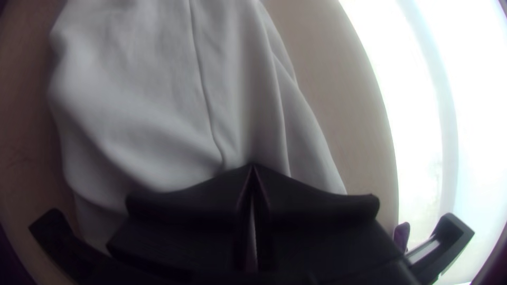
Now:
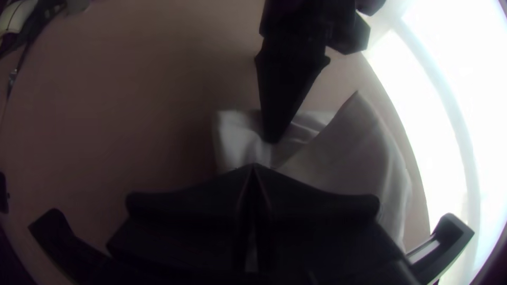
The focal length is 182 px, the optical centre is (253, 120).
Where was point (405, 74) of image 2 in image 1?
[380, 7]
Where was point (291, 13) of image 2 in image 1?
out of view
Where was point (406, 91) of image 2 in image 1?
[380, 26]
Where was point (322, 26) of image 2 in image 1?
out of view
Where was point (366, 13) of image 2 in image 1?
out of view
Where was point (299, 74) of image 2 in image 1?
out of view
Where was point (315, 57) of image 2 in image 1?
out of view
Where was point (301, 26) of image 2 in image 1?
out of view
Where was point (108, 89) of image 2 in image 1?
out of view
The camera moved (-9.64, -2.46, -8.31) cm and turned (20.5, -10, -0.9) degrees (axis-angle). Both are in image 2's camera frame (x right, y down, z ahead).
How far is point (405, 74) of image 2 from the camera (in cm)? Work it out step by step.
Match in image 1: (380, 7)
Lens distortion: too large to triangulate
Estimated depth ≈ 42.4 cm
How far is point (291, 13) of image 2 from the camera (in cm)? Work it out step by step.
Match in image 1: out of view, so can't triangulate
Estimated depth ≈ 11.3 cm
